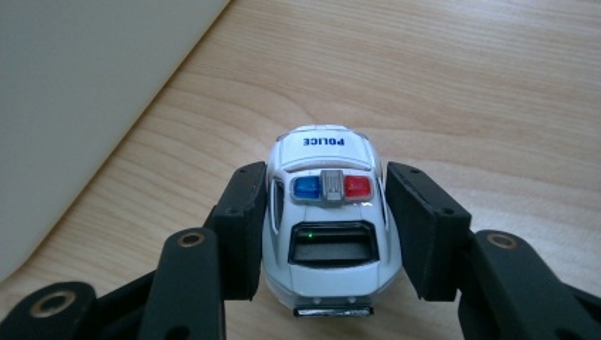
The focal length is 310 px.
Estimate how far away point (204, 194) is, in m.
0.138
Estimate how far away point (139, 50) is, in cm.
13.8
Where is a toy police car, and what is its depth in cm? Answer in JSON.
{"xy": [325, 218], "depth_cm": 7.9}
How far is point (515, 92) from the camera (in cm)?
13.3
